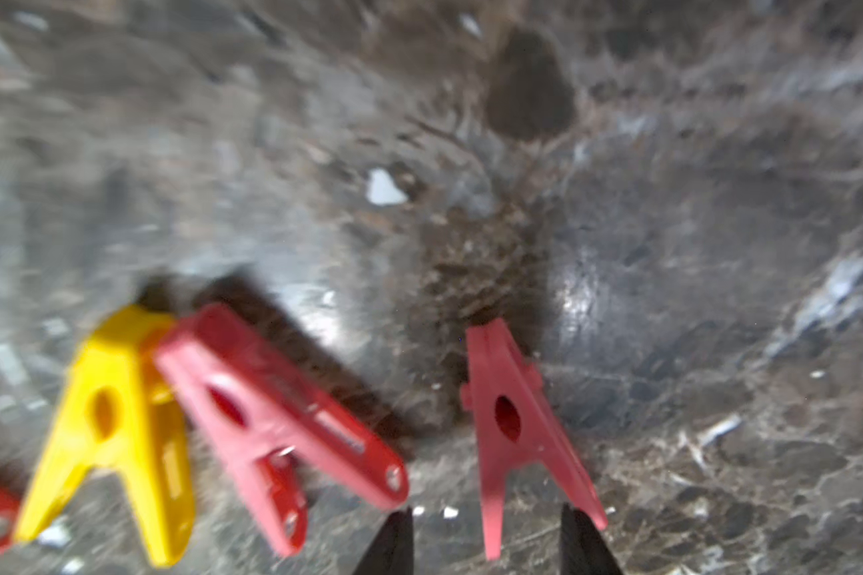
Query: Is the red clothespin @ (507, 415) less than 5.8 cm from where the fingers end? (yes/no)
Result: yes
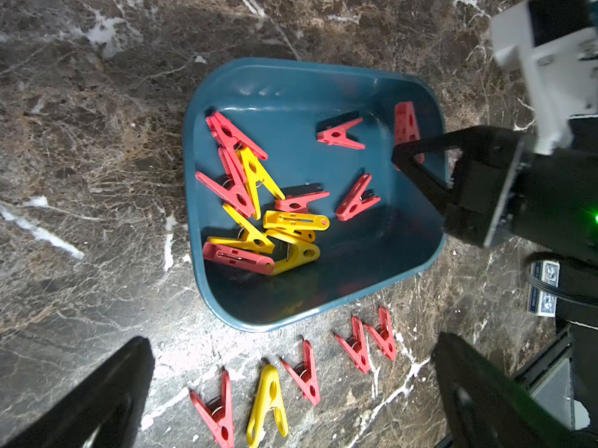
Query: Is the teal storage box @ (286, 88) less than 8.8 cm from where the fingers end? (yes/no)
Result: no
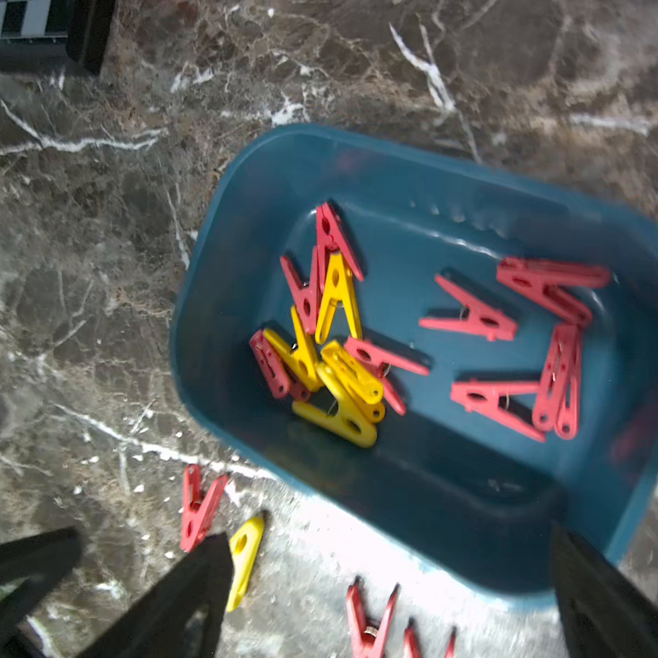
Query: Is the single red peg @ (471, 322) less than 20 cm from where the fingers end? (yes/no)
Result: yes
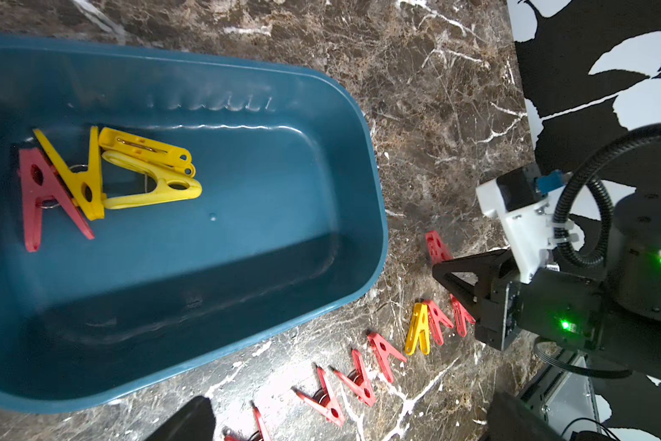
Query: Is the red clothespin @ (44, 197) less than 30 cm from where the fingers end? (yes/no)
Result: yes
